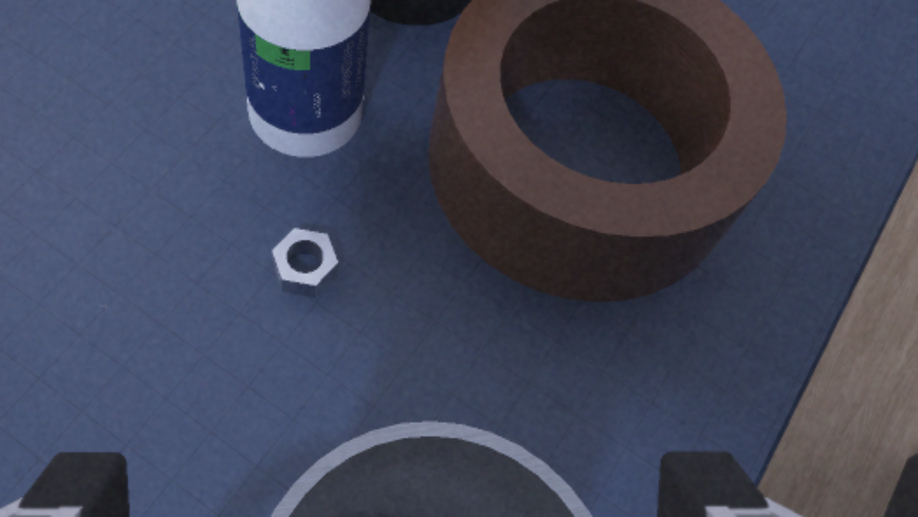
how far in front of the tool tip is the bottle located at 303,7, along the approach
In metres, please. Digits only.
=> 0.179
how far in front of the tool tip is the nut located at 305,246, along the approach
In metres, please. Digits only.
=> 0.206
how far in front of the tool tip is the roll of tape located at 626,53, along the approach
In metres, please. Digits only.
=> 0.250
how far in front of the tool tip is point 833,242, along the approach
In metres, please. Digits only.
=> 0.228
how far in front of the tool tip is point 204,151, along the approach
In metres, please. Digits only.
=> 0.235
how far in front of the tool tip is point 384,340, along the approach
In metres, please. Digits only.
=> 0.192
